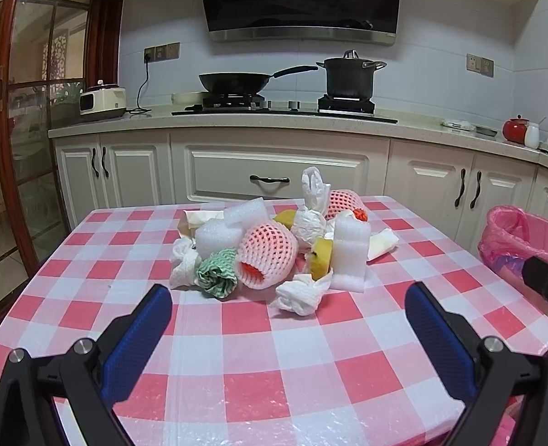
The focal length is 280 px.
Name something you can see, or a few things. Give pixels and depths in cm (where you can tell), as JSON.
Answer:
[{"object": "wok", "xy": [235, 81], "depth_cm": 98.6}, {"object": "crumpled white tissue", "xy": [302, 295], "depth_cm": 31.7}, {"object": "red-and-white checked cloth", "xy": [245, 345], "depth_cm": 28.8}, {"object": "pink foam fruit net", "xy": [265, 249]}, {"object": "glass door", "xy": [39, 126]}, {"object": "white foam block", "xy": [350, 254], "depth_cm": 37.8}]

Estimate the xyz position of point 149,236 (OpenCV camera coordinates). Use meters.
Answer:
(-0.243, 0.028, 0.512)

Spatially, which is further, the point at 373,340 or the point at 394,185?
the point at 394,185

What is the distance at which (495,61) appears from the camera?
946 mm

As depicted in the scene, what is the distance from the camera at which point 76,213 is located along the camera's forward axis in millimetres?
1201

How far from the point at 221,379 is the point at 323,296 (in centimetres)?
15.9

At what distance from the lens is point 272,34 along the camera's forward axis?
113.6 centimetres

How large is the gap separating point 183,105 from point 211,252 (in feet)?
3.131

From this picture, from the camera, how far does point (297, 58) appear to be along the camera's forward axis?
1.215 metres

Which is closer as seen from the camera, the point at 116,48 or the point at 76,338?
the point at 76,338

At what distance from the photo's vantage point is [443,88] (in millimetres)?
1105

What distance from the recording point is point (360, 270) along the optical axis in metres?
0.385

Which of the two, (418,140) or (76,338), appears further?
(418,140)

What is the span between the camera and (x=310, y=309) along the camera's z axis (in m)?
0.321

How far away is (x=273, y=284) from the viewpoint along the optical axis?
35.1 cm

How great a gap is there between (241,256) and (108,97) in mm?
1359

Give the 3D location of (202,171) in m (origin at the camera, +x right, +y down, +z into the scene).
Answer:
(-0.250, -0.176, 0.945)

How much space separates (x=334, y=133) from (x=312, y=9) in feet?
2.293
